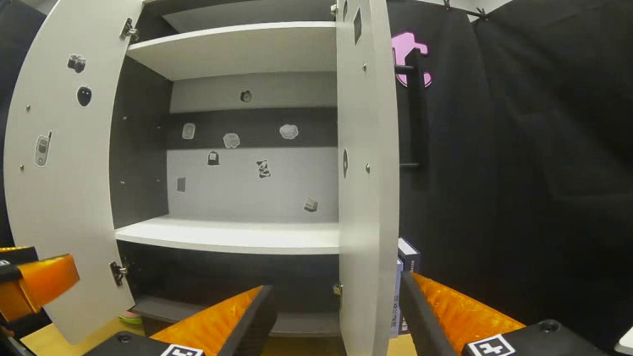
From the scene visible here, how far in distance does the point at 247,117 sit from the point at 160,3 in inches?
17.78

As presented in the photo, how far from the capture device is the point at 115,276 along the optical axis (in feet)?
1.338

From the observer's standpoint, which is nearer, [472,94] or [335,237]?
[335,237]

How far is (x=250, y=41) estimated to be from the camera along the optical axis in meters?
0.497

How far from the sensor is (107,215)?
16.50 inches

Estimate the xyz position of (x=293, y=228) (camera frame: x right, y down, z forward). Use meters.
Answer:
(-0.052, 0.129, 0.591)

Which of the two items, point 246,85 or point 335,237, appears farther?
point 246,85

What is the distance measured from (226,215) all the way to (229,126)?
285mm

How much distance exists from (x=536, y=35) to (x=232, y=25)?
1.088 m

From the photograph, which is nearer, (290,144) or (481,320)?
(481,320)

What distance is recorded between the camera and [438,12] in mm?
875

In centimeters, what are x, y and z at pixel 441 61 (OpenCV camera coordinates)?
(48.6, -51.8, 88.6)

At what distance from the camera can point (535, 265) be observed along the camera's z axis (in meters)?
0.756

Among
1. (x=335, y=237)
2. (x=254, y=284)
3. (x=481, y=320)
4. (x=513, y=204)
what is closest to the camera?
(x=481, y=320)

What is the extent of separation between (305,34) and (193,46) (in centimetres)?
25.2

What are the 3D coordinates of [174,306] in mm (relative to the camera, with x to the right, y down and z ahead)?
(-340, 348, 512)

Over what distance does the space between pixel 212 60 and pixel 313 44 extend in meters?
0.257

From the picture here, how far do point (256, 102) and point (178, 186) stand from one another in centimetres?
35.6

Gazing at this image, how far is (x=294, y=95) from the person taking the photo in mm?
720

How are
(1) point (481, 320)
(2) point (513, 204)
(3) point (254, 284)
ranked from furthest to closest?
(2) point (513, 204)
(3) point (254, 284)
(1) point (481, 320)

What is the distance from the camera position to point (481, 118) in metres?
0.899

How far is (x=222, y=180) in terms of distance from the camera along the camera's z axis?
2.388 feet

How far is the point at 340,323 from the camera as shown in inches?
18.77
